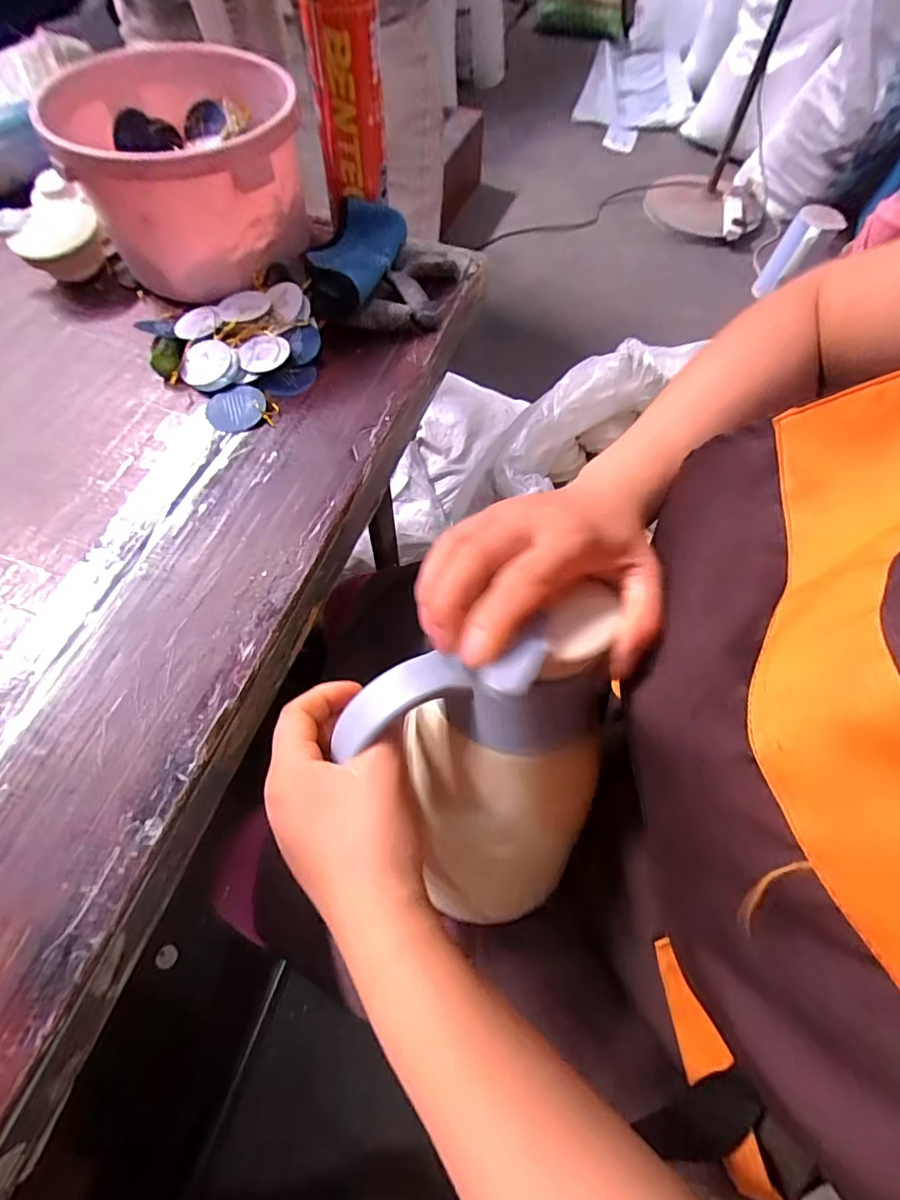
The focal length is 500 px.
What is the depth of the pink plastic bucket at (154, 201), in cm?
48.7
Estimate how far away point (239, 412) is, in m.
0.444
